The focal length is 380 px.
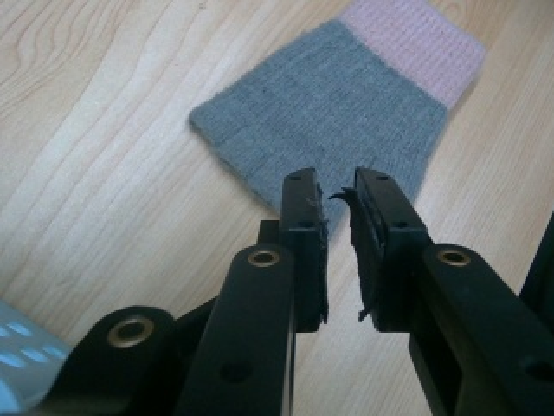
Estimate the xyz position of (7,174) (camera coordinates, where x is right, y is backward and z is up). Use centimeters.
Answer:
(-11.9, -17.8, 1.5)

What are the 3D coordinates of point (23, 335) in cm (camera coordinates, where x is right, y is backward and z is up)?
(-8.6, -13.6, -4.4)

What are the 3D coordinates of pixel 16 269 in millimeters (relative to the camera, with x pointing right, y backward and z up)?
(-109, -167, -26)

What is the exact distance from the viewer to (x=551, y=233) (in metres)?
0.23

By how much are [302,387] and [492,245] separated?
4.96 inches

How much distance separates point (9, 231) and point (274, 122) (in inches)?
5.00

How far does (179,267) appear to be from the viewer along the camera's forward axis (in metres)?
0.17

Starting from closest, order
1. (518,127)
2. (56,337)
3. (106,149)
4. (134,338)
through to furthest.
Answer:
(134,338), (56,337), (106,149), (518,127)

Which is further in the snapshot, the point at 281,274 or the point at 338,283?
the point at 338,283

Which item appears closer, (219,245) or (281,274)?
(281,274)

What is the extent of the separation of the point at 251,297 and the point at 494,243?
18.1 cm

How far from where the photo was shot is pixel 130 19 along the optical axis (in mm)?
206

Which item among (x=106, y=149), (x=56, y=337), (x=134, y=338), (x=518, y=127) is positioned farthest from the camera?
(x=518, y=127)

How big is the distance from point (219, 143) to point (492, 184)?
15.5cm

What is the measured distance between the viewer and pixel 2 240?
0.17m

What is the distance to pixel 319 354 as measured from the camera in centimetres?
17.1

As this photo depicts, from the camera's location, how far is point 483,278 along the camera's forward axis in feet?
0.21

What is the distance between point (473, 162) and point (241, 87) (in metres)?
0.14

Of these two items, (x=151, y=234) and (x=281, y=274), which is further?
(x=151, y=234)

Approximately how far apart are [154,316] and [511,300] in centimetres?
6.1

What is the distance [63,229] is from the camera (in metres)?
0.17

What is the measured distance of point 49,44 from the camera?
197mm

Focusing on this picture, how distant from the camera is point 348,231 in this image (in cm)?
18.8
